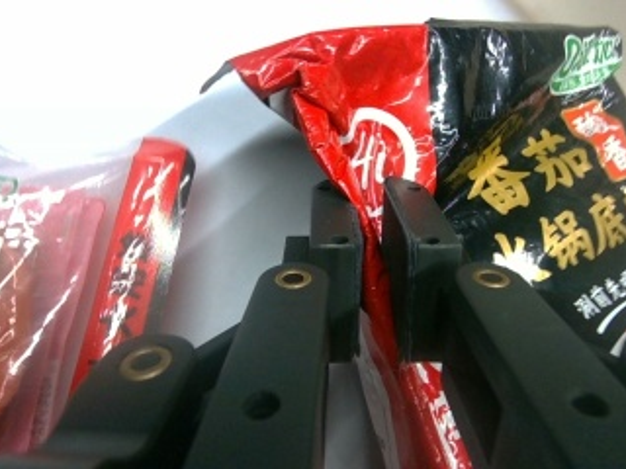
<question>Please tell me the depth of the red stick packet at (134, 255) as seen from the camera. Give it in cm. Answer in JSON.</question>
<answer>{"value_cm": 10.0}</answer>
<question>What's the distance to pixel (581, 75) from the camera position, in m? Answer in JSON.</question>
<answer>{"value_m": 0.135}</answer>
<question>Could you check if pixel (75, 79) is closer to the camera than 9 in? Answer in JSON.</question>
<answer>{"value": true}</answer>
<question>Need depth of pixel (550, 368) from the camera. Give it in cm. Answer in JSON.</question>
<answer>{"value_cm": 5.2}</answer>
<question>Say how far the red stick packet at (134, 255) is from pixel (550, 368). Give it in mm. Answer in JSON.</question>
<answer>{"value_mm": 87}</answer>
